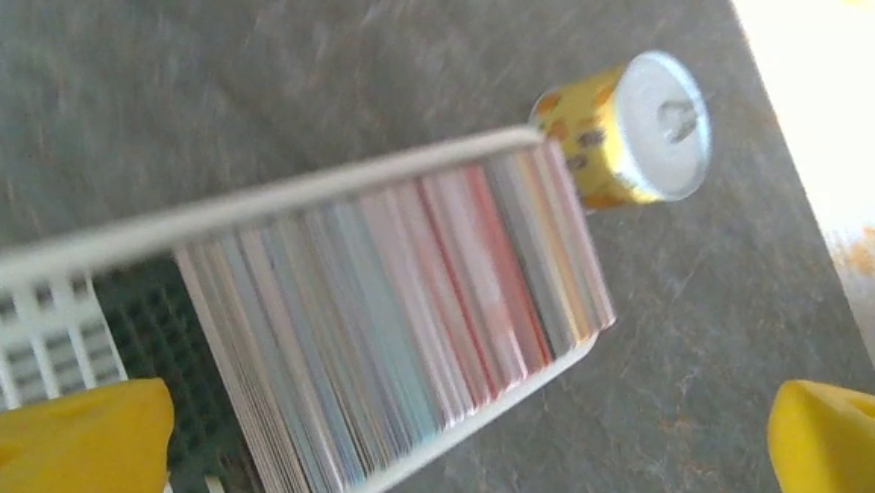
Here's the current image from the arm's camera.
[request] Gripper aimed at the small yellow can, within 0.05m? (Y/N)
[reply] N
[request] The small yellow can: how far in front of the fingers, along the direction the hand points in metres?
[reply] around 0.196m
